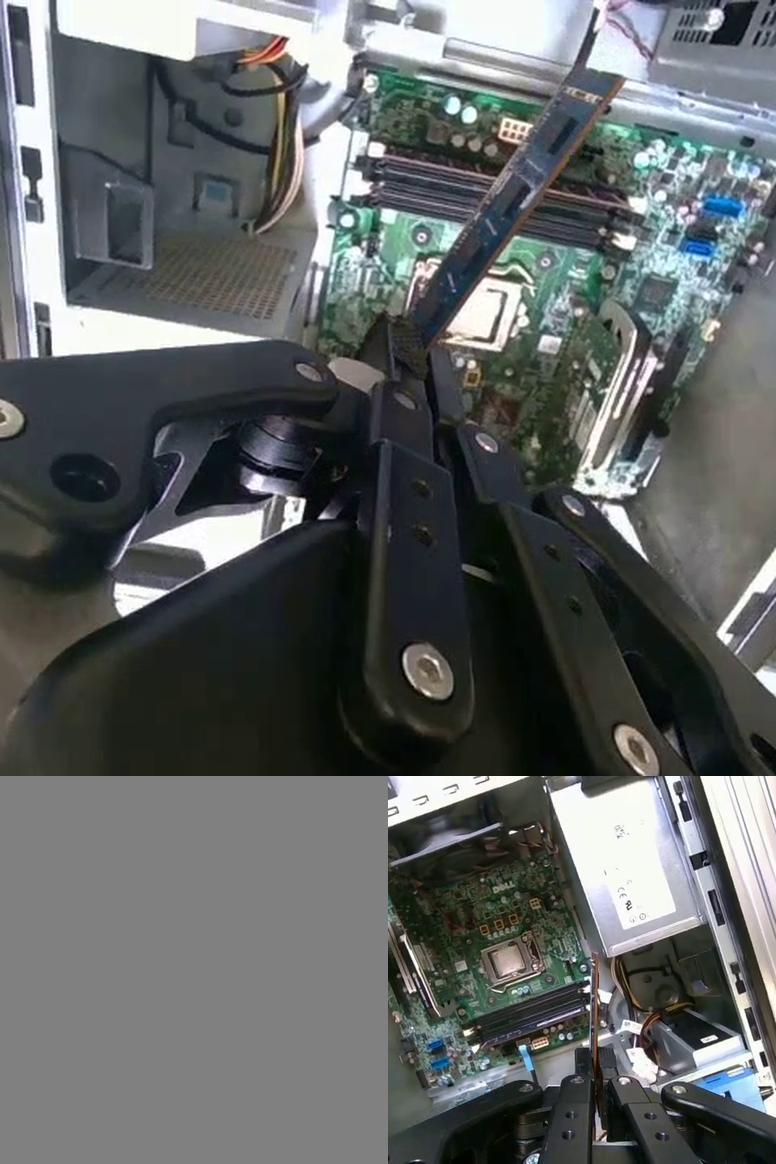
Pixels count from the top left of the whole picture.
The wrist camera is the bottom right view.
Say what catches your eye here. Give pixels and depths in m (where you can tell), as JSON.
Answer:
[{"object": "processor socket", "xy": [508, 960], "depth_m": 0.376}, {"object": "strip", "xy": [594, 1009]}]

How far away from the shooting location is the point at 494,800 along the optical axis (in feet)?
0.77

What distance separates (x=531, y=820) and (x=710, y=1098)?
0.942ft

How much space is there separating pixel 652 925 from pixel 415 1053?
1.057 ft

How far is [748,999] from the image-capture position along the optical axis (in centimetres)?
24.3

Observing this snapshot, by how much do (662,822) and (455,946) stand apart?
26.5 cm

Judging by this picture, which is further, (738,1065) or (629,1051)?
(629,1051)

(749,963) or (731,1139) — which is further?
(749,963)

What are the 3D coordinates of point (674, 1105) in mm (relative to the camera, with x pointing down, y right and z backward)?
(45, 31, -106)

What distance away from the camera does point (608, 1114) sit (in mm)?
118

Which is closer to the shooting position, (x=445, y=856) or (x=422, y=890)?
(x=445, y=856)

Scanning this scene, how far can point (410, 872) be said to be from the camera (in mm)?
256

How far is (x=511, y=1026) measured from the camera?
38.1 centimetres

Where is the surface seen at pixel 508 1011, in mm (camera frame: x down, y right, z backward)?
(50, -88, -381)

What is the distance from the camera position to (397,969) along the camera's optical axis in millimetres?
365

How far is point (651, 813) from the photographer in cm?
23.8

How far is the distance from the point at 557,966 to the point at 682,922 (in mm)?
178

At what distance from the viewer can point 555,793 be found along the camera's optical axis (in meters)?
0.23
